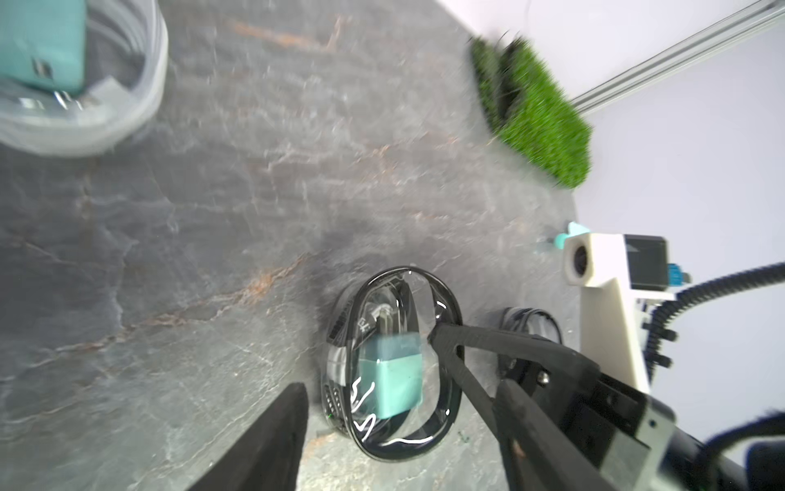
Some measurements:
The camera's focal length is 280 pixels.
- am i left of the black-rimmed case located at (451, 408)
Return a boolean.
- True
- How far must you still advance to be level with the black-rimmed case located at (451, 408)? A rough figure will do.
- 4 cm
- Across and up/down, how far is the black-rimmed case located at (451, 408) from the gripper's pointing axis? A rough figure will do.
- Right 3 cm; down 7 cm
